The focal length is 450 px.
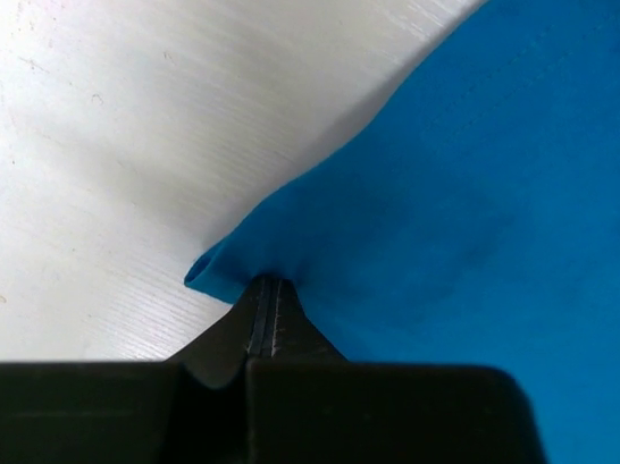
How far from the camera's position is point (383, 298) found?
151 mm

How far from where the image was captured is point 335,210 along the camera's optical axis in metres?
0.131

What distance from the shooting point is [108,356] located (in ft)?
0.649

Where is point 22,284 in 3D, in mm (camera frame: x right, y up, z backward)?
(-117, -21, -174)

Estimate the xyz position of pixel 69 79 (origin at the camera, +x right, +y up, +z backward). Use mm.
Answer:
(-66, 42, -118)

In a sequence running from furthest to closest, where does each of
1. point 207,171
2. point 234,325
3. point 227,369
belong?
point 207,171
point 234,325
point 227,369

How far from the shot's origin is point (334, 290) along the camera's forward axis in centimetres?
15.1

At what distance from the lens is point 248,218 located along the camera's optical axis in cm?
13.6

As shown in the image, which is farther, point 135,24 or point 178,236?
point 178,236

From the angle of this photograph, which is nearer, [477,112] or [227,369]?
[227,369]

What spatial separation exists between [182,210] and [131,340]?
0.080 metres

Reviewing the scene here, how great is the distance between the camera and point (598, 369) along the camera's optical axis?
0.160m

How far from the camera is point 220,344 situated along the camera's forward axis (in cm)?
8.8

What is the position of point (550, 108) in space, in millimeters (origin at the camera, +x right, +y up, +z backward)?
(57, 29, -108)

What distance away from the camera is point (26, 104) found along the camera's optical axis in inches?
4.90

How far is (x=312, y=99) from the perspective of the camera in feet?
0.373

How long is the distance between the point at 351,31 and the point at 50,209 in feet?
0.376

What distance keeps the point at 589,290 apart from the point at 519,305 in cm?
2.0

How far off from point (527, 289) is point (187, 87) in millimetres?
117

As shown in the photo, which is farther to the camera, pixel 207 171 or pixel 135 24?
pixel 207 171

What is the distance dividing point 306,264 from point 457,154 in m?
0.057

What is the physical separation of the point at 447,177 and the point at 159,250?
9.7 cm

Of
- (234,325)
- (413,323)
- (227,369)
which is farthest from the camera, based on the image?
(413,323)
